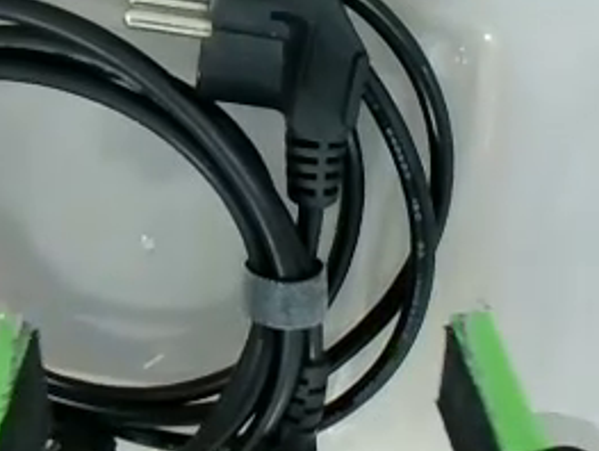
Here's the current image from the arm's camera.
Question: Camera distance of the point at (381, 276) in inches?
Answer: 9.6 in

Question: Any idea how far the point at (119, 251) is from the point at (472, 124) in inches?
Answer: 4.3 in

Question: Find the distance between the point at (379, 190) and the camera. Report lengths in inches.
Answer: 9.2 in

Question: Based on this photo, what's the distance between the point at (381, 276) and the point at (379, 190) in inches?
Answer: 1.1 in

